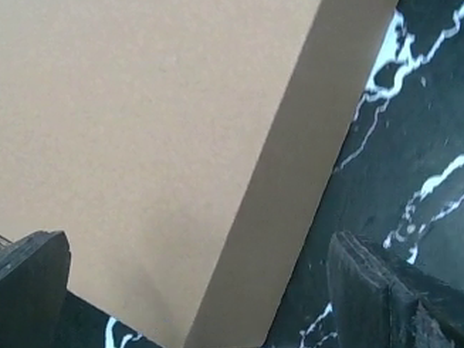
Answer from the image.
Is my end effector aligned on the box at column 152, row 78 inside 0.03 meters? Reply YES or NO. YES
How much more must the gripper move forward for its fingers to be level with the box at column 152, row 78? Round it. around 7 centimeters
